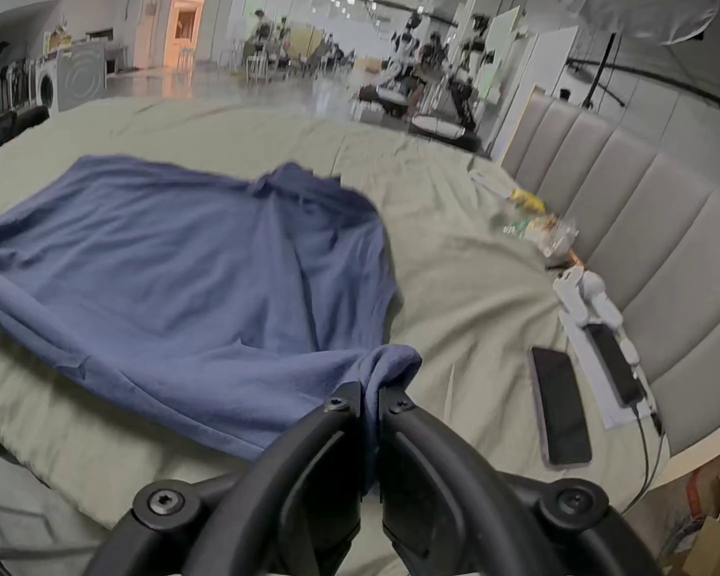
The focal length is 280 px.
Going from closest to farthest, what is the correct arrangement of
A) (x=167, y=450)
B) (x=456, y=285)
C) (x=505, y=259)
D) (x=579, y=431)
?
(x=167, y=450) → (x=579, y=431) → (x=456, y=285) → (x=505, y=259)

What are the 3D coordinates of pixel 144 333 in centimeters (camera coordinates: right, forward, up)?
(-20.7, 22.2, -4.8)

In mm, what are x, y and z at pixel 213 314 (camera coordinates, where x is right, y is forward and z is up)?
(-148, 262, -29)

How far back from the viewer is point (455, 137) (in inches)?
88.80

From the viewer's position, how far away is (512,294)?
400 mm

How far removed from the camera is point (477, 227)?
0.51m

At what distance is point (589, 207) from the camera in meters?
0.52

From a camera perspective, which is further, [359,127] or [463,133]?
[463,133]

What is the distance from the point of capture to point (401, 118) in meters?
3.44

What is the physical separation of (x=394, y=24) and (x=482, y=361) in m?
7.24

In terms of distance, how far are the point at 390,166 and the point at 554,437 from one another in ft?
2.08

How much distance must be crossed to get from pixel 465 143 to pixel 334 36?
5111 millimetres

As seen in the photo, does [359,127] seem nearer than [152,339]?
No

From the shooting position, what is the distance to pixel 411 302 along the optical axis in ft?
1.12

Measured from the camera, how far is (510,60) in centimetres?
256.4

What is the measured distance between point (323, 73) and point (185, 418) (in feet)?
23.06

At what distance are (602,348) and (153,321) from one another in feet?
2.02

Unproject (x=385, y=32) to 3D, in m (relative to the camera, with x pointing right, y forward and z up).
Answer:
(0.511, 4.572, 5.647)

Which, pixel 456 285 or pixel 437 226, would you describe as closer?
pixel 456 285

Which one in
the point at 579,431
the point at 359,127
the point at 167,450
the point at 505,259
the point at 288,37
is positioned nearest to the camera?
the point at 167,450

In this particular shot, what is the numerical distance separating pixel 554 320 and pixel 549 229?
0.21m

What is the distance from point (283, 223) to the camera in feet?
1.23

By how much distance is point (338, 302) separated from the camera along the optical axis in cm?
30.9
